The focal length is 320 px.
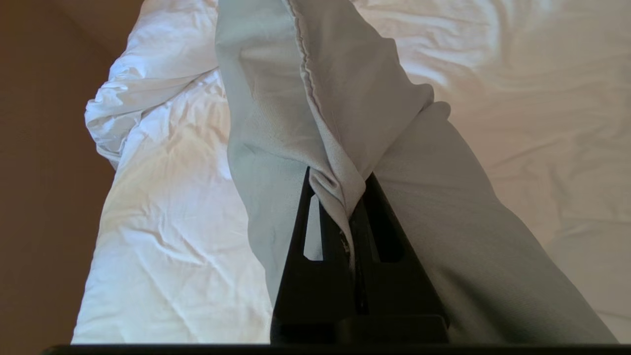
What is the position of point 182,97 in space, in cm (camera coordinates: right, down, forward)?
(-40.6, -24.6, 95.2)

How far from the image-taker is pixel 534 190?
0.463 meters

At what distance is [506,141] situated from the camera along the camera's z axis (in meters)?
0.514

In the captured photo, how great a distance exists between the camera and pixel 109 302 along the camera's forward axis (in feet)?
2.237

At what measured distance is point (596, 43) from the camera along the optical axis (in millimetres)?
535

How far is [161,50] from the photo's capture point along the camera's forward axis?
89.1 cm

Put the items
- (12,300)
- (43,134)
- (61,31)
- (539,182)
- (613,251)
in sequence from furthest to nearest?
(61,31), (43,134), (12,300), (539,182), (613,251)

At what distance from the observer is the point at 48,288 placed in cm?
133.9

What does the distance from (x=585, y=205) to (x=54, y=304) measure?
1.826 metres

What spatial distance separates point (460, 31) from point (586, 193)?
0.422m

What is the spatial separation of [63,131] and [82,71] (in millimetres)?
483

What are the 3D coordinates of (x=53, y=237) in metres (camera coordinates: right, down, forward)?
(-1.204, 0.268, 1.428)

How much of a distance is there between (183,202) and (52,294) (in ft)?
3.666

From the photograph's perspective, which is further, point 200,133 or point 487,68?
point 200,133

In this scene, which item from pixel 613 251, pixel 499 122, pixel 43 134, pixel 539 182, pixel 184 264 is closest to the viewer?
pixel 613 251

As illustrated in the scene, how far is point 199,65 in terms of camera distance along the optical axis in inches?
36.09

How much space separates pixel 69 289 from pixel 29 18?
4.819 ft

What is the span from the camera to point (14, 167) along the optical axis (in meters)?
1.382

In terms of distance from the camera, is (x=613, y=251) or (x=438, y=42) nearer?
(x=613, y=251)

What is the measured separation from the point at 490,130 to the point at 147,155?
2.799ft

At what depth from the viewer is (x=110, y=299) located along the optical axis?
0.685 metres

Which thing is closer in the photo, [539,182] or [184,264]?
[539,182]

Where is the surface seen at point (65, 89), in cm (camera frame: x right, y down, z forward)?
(-140.9, -50.3, 174.9)
